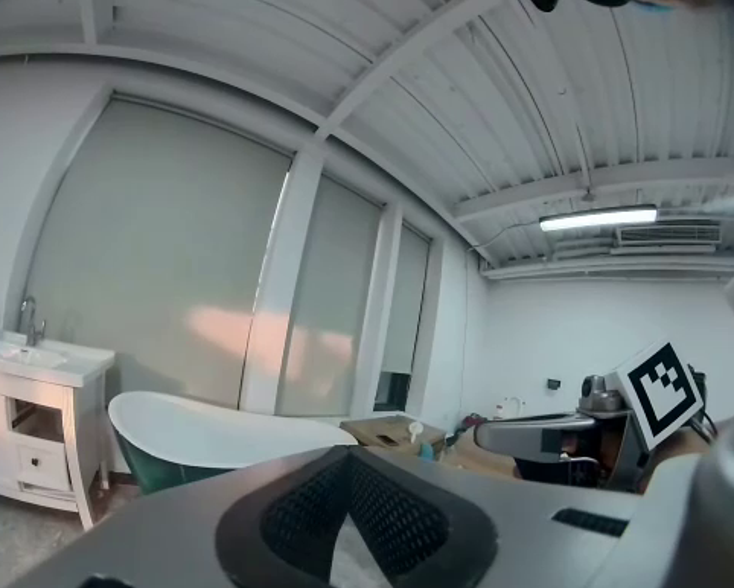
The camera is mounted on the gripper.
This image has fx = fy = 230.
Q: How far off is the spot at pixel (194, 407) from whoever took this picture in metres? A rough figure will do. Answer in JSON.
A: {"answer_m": 1.0}
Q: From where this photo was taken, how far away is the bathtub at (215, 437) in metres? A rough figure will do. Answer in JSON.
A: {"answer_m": 1.0}
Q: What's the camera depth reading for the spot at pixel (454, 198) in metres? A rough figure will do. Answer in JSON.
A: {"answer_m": 2.5}
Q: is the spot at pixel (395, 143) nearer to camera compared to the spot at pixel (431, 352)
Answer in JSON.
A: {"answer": true}
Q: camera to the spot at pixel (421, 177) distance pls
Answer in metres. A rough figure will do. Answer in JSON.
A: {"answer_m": 2.3}
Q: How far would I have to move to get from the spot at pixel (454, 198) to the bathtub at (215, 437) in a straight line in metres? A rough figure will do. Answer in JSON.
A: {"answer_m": 3.1}
